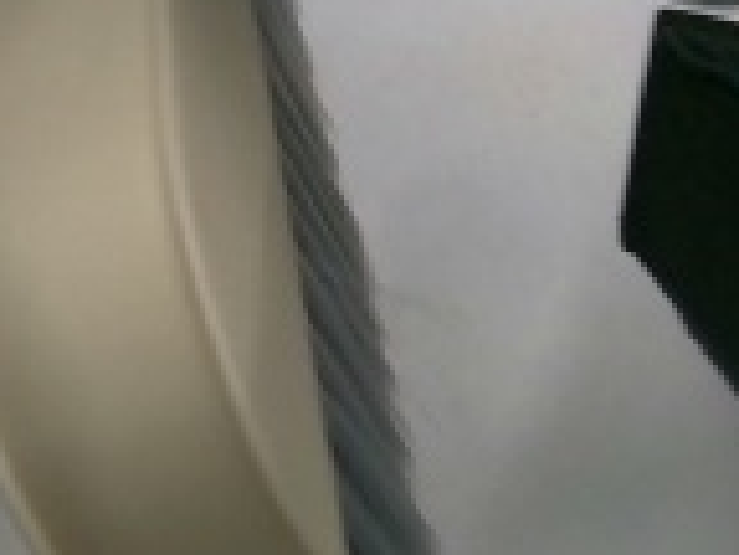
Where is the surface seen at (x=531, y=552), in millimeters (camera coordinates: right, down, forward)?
(33, 57, 250)

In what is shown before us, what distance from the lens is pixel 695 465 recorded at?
0.274m

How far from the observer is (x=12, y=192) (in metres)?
0.095

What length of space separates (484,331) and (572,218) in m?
0.054

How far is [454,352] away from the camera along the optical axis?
283mm

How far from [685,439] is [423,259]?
7.6 centimetres

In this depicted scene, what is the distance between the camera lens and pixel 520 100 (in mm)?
358

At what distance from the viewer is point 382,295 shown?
29.1cm

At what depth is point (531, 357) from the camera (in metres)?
0.286

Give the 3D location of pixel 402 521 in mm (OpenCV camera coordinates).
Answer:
(6, 51, 246)

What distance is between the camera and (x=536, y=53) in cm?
37.7

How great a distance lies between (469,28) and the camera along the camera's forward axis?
380mm

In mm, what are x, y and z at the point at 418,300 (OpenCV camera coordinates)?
(11, 5, 292)

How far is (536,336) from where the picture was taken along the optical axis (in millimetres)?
292

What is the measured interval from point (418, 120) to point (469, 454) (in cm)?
11.8
